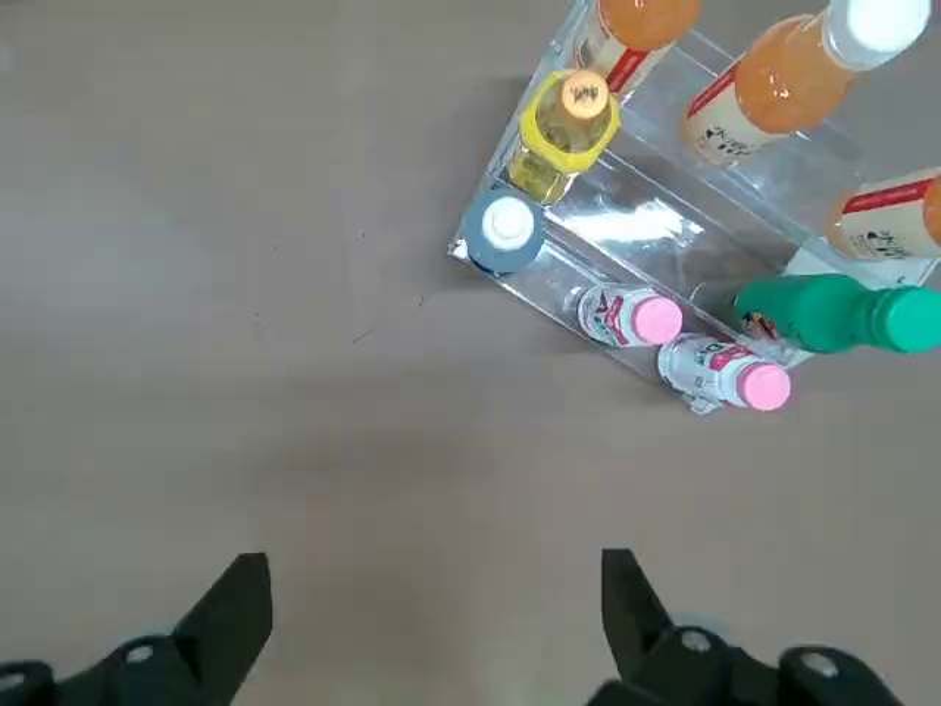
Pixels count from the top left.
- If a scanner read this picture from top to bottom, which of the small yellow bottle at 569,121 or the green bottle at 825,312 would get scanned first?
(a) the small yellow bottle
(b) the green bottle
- (a)
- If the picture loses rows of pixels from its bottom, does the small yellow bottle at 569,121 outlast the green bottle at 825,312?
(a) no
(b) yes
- (b)
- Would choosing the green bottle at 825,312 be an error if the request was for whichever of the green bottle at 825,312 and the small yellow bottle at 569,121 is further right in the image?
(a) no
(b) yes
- (a)
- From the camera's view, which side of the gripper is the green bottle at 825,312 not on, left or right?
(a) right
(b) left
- (b)
